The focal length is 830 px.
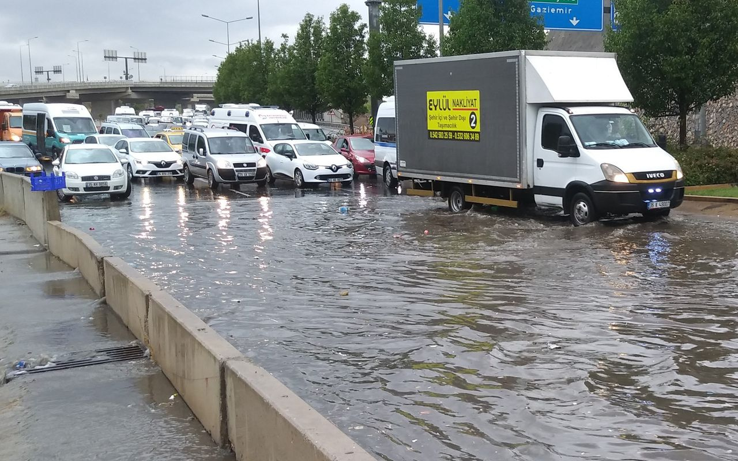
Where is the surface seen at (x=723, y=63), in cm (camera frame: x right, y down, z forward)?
(830, -391, 1936)

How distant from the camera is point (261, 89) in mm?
63562

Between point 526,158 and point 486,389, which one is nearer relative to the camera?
point 486,389

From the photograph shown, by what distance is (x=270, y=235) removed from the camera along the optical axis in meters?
15.0

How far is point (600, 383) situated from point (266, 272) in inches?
238

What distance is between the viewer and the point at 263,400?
14.8 feet

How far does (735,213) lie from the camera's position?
15.7 metres

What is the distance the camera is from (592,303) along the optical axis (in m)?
8.88

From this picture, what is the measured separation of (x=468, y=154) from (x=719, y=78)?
7244 mm

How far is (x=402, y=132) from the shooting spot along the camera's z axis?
735 inches

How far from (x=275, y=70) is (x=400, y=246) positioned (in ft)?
143

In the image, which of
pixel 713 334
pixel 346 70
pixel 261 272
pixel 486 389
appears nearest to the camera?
pixel 486 389

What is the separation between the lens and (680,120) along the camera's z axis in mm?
20812

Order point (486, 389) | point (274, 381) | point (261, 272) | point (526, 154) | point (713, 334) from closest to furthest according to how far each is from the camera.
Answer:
point (274, 381), point (486, 389), point (713, 334), point (261, 272), point (526, 154)

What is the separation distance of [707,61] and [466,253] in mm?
10112

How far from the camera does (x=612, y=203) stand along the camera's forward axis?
45.6ft

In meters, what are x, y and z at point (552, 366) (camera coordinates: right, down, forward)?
(1.49, 1.11, 6.74)

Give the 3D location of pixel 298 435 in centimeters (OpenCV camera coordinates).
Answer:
(-34, 99, 399)

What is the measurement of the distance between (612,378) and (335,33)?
119 ft

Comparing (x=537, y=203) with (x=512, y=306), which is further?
(x=537, y=203)

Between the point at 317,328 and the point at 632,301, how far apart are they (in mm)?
3428

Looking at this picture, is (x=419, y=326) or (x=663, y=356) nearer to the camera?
(x=663, y=356)

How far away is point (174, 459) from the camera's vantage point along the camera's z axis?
5.05 metres
